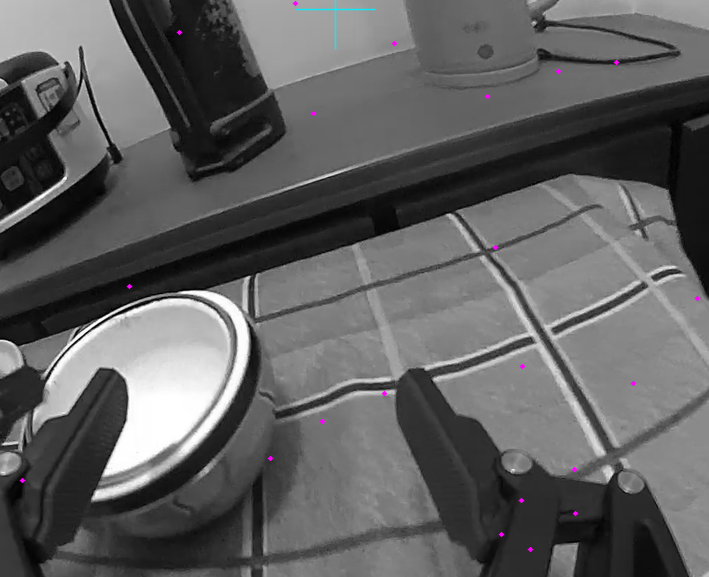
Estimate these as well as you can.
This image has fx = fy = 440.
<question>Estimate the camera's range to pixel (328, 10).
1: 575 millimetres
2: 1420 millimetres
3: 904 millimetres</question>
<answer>1</answer>
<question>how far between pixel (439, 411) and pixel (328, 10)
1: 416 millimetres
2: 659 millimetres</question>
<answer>2</answer>
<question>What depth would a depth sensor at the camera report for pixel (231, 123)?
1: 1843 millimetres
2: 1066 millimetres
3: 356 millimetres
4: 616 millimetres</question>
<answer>3</answer>
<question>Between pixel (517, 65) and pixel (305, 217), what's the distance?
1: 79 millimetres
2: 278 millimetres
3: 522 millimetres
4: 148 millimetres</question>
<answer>2</answer>
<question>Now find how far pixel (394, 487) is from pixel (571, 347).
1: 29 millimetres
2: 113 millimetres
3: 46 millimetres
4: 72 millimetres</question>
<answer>2</answer>
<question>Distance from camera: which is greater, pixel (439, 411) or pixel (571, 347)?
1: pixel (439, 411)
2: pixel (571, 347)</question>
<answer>2</answer>
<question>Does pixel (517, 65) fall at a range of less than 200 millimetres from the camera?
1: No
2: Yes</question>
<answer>1</answer>
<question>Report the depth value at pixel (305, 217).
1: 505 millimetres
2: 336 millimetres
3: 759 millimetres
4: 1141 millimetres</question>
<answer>2</answer>
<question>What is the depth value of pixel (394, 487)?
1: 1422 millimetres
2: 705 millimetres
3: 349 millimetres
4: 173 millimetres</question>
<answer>4</answer>
